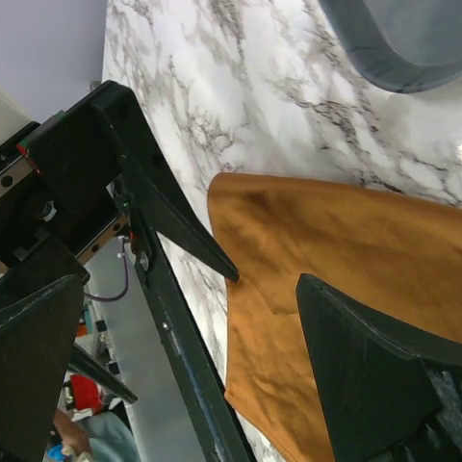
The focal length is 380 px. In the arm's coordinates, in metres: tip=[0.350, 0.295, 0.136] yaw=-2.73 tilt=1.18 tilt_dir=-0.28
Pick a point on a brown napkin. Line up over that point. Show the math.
Brown napkin: at (424, 262)
Where the gripper would land: (380, 243)
Offset right in the image ≈ 0.025 m
Offset up in the image ≈ -0.003 m
Image right, in the arm's axes = (cos(yaw), sin(yaw)) = (cos(-2.73), sin(-2.73)) = (-0.916, -0.400)
Image up, in the arm's axes = (-sin(yaw), cos(yaw)) = (0.400, -0.916)
Move = offset right * image right + offset up * image up = 0.025 * (-0.916, -0.400) + (-0.003) * (0.400, -0.916) = (-0.024, -0.007) m
New position = tip + move = (0.350, 0.295) + (-0.024, -0.007) = (0.326, 0.288) m
Length of the move = sqrt((-0.024)^2 + (-0.007)^2) = 0.025 m
Already lined up (within 0.02 m)? 0.025 >= 0.02, so no
